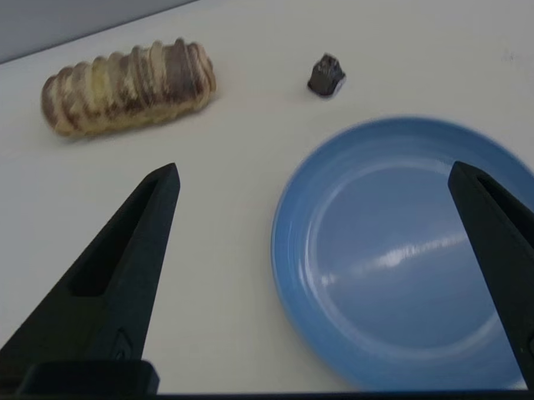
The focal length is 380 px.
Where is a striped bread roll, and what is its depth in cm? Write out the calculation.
Location: (133, 90)
Endpoints: (42, 110), (212, 68)
Size in the image = √((212 − 42)² + (110 − 68)²) = 175 px
Physical size ≈ 15.0 cm
Depth = focal length × physical size ÷ size in the image = 380 × 15.0 ÷ 175 = 32.6 cm
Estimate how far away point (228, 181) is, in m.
0.320
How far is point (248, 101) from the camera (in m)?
0.350
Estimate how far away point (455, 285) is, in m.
0.268
